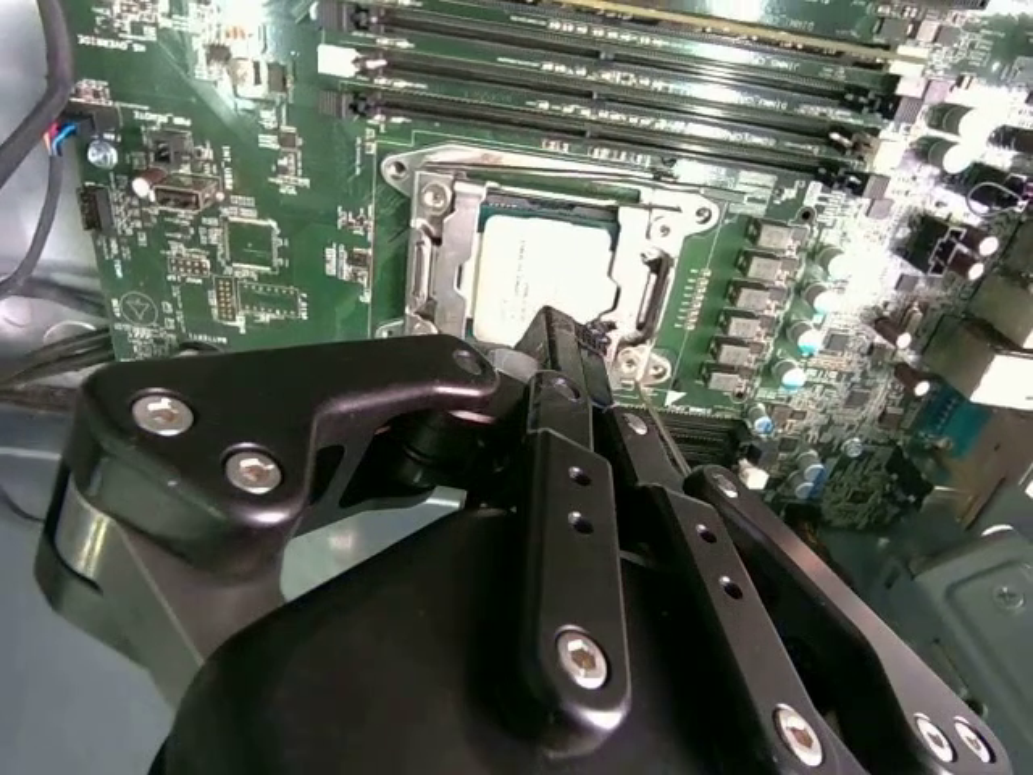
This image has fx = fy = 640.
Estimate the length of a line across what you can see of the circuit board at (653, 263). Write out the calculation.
Real span ≈ 29.3 cm
Edges: (99, 263), (1003, 263)
Span in the image = 1003 - 99 = 904 px
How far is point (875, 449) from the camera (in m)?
0.242
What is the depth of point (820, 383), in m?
0.227
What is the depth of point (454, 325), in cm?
20.8
